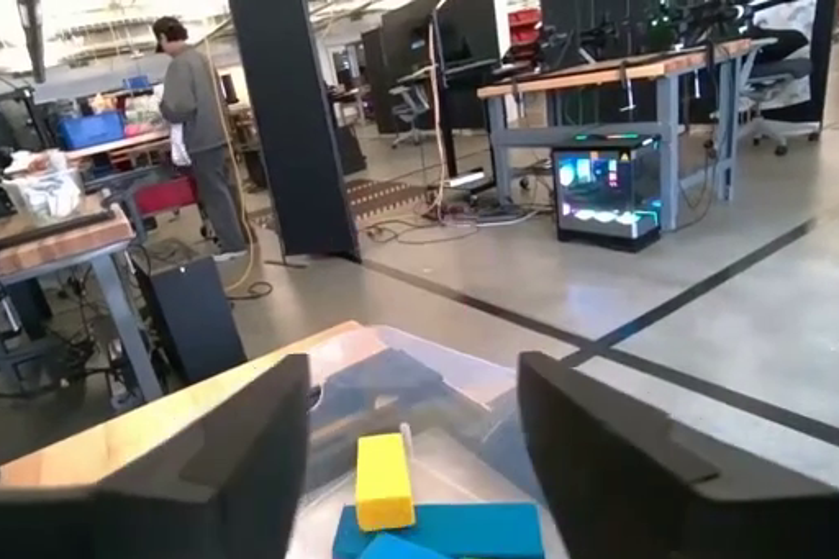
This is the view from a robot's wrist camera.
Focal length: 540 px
[INFO] claw alignment to the blue block at x=487, y=531: 1.7 inches right, 4.6 inches down
[INFO] tool tip to the blue block at x=487, y=531 along axis: 3.1 inches
[INFO] fingertips to the yellow block at x=382, y=472: 6.5 inches
